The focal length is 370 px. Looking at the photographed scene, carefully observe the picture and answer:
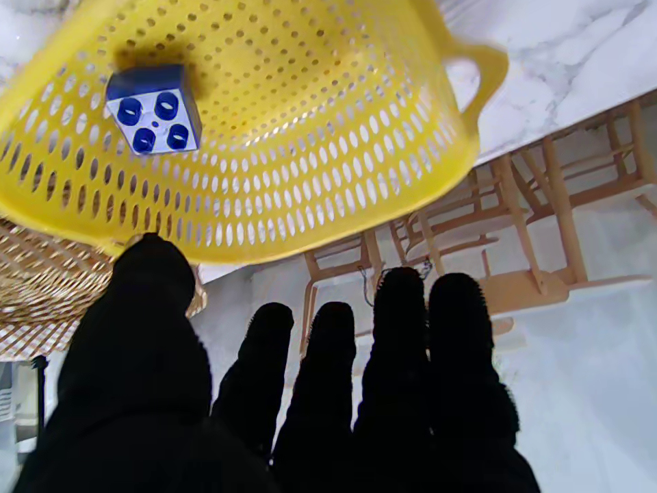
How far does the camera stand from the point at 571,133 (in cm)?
58.7

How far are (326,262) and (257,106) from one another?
51.7cm

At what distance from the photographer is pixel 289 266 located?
2.437 ft

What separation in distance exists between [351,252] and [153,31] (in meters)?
0.555

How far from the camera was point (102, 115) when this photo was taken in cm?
16.3

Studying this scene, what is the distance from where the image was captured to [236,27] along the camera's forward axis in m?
0.157

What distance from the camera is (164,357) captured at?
62 millimetres

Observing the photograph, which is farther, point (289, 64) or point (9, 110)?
point (289, 64)

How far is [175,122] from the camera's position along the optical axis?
162 millimetres

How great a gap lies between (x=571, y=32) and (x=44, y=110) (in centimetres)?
25.1

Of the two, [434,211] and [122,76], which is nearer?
[122,76]

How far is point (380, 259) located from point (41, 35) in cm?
55.9

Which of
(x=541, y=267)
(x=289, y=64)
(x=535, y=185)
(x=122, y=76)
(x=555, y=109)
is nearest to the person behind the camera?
(x=122, y=76)

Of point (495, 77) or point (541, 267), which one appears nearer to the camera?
point (495, 77)

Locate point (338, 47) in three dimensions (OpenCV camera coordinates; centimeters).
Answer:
(0.4, -9.2, 17.7)

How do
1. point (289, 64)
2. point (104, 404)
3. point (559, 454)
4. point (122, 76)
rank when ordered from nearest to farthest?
1. point (104, 404)
2. point (122, 76)
3. point (289, 64)
4. point (559, 454)

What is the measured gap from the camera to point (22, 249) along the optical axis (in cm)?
18.5

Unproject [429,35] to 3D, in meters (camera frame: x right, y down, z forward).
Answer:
(0.025, -0.053, 0.098)

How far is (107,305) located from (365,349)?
57.5 cm

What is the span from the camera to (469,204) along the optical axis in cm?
61.2

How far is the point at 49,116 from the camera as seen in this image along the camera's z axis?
142mm

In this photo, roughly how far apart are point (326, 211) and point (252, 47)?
0.092 m

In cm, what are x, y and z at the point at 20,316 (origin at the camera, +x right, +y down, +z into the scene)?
(-34.0, 7.7, 38.4)
